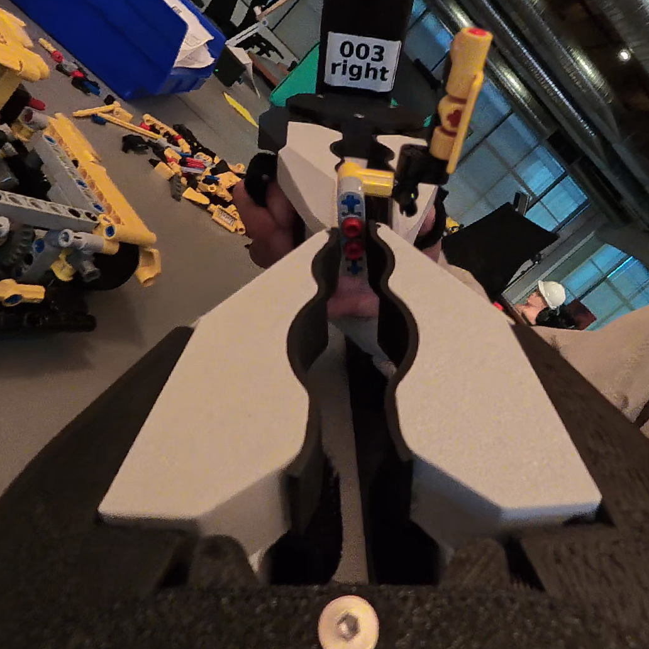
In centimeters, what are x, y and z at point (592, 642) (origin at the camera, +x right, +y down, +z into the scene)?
(2.6, 3.0, 5.0)

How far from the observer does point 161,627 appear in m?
0.05

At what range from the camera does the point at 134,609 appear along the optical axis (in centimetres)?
5.6

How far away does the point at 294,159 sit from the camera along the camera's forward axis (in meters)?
0.19

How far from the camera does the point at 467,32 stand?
112 millimetres

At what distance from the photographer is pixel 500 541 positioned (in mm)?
64

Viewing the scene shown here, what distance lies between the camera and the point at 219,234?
45.0cm

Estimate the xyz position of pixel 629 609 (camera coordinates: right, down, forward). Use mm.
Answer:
(34, 30, 56)

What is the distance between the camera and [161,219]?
38.3 cm

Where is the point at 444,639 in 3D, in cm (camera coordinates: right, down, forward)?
(1.2, 3.0, 5.2)

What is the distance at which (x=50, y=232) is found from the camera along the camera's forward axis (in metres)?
0.21

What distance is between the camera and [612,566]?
0.195ft
